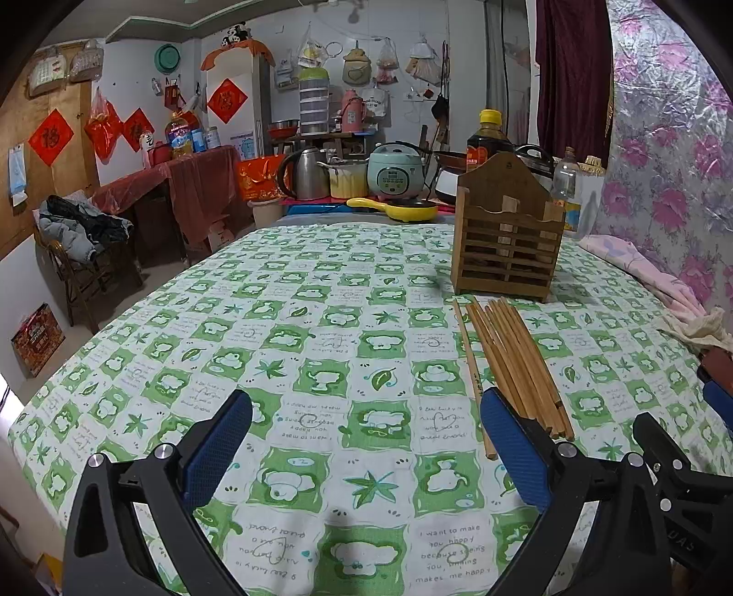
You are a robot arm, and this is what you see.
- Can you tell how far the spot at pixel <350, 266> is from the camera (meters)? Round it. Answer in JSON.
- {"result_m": 0.43}
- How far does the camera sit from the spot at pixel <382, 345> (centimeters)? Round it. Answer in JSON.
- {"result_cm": 26}
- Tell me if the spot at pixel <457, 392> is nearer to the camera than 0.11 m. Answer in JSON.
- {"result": false}
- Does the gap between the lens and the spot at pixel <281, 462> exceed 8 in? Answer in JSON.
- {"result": false}
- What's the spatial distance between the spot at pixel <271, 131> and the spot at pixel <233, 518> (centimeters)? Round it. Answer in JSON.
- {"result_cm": 234}
